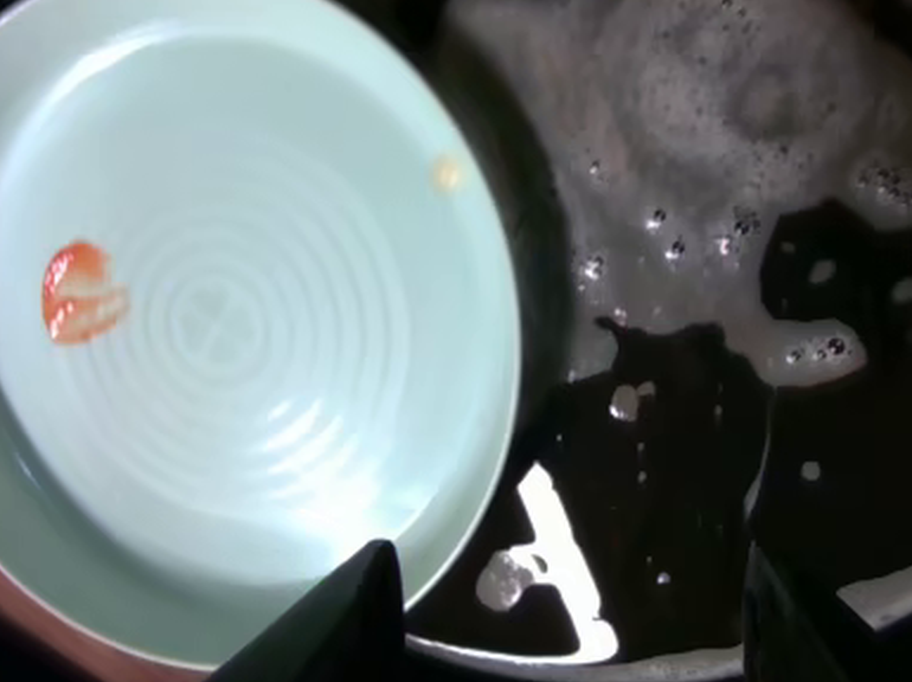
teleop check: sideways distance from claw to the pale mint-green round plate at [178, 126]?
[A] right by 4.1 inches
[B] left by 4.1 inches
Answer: B
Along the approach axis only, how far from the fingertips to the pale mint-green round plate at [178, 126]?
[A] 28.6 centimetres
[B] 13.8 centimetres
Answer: B
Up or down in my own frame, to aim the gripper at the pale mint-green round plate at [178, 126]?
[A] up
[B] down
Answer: A
